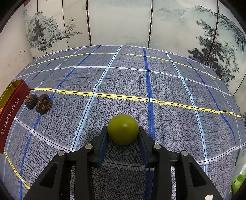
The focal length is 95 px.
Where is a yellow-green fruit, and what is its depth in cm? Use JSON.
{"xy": [123, 129], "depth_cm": 9.4}
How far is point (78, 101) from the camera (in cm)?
16.2
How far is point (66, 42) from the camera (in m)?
0.835
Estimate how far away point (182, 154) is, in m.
0.060
